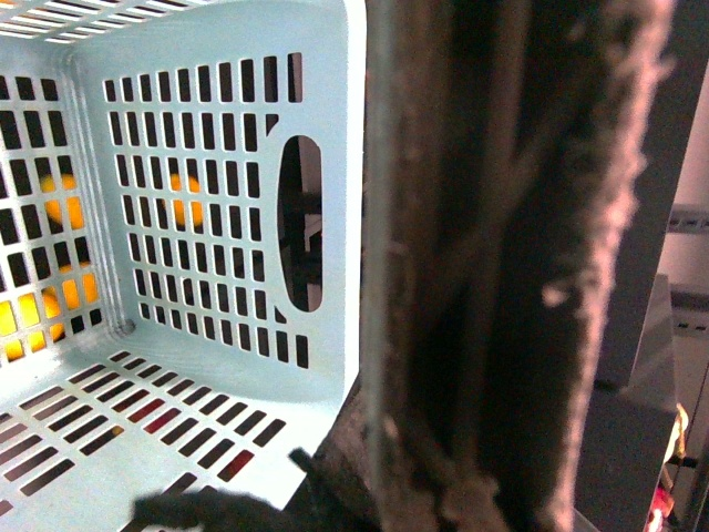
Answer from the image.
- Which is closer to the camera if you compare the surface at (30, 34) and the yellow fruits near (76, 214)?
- The surface at (30, 34)
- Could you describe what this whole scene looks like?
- A pale blue-grey plastic basket with slotted sides fills the left of the view, and orange and yellow items show through its openings. A dark, blurry object very close to the camera covers much of the middle. Behind it on the right are dark box-like shapes, a pale surface and a few colorful items near the lower corner.
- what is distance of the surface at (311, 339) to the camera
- 29.1 cm
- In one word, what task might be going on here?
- Unclear
